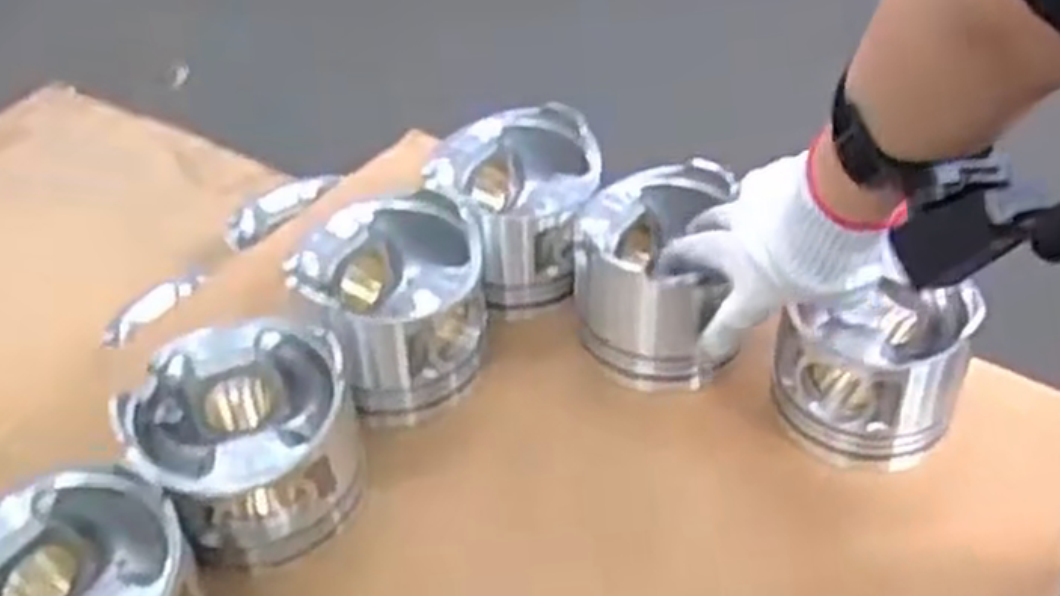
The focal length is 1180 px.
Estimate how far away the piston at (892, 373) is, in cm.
69.2
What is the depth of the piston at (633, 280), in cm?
74.7
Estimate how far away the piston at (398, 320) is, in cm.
73.2
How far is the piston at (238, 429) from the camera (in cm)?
63.7
